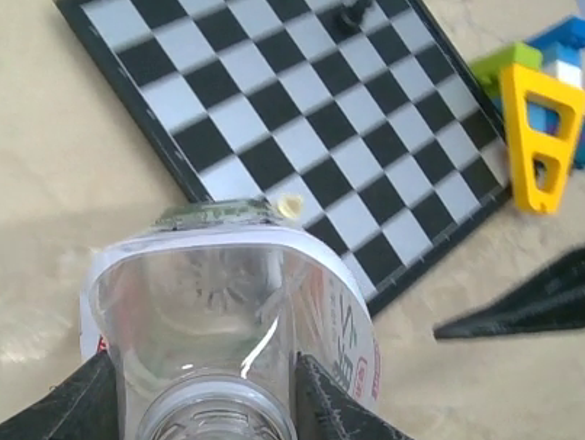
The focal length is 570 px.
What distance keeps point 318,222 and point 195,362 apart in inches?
11.48

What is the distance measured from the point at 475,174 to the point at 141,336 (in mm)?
432

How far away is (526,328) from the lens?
9.31 inches

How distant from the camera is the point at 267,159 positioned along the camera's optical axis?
16.79 inches

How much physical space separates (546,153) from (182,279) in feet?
1.520

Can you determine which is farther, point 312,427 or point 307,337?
point 307,337

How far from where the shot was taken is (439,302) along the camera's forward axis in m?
0.483

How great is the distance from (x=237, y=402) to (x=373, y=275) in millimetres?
317

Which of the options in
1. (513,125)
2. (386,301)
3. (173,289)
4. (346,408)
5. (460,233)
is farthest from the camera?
(513,125)

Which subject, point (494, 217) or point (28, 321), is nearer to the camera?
point (28, 321)

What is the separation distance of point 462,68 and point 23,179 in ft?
1.319

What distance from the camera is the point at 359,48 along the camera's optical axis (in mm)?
504

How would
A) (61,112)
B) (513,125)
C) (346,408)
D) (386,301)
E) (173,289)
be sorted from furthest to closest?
(513,125) > (386,301) > (61,112) > (173,289) > (346,408)

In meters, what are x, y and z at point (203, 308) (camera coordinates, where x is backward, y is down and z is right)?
(-0.150, 0.024, -0.024)

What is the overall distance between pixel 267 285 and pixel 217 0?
356 mm

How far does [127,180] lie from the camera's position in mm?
393

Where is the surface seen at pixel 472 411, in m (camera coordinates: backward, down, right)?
(-0.464, 0.157, 0.147)

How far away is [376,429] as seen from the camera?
0.299ft

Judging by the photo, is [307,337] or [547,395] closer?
[307,337]

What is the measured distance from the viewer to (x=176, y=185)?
1.340 feet

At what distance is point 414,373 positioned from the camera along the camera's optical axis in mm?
450

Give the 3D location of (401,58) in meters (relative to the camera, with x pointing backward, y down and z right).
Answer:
(-0.523, -0.141, 0.095)

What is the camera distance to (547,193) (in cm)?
53.3
